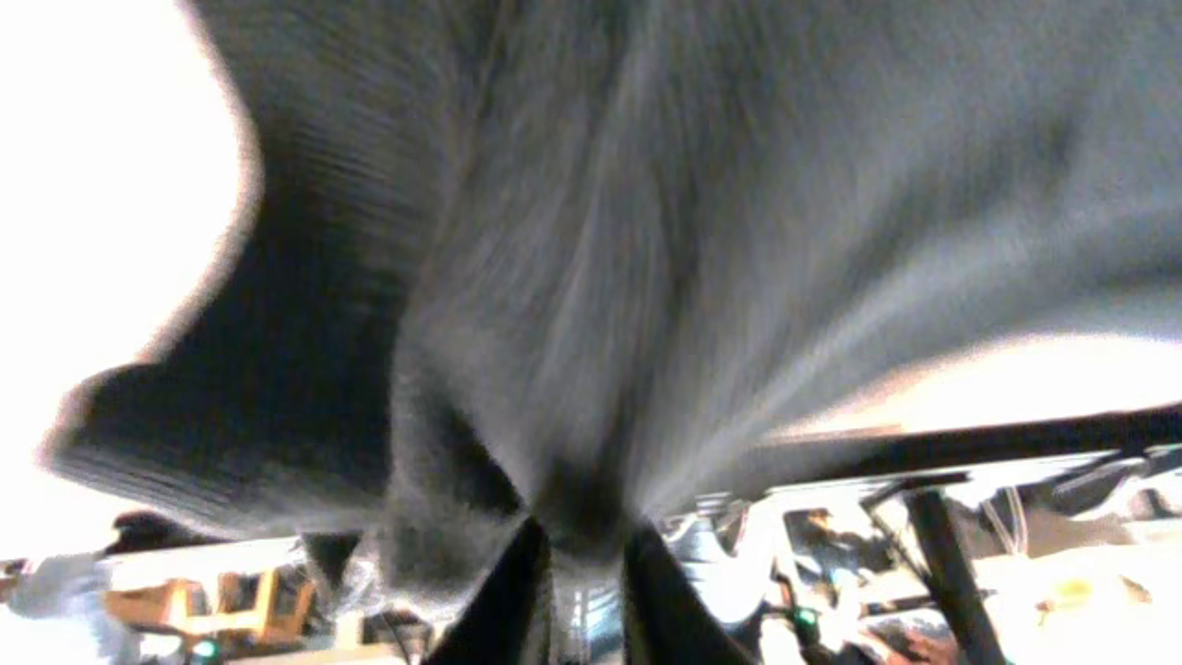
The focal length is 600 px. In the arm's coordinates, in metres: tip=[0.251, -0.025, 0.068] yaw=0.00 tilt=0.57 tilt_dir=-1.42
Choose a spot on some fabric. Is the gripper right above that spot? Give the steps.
Fabric: pixel (638, 215)
Spot straight below the gripper: (562, 189)
Offset right in the image ≈ 0.018 m
Offset up in the image ≈ -0.010 m
Image right, in the arm's axes = (cos(yaw), sin(yaw)) = (cos(0.00), sin(0.00)) = (1.000, 0.000)
Image up, in the arm's axes = (-sin(yaw), cos(yaw)) = (0.000, 1.000)
Move = offset right · image right + offset up · image up = 0.018 · (1.000, 0.000) + (-0.010) · (0.000, 1.000) = (0.018, -0.010) m
Goal = tip + move = (0.251, -0.025) + (0.018, -0.010) = (0.269, -0.035) m
Length of the move = √(0.018² + (-0.010)²) = 0.021 m
Lined up (within 0.02 m)? 0.021 ≥ 0.02, so no
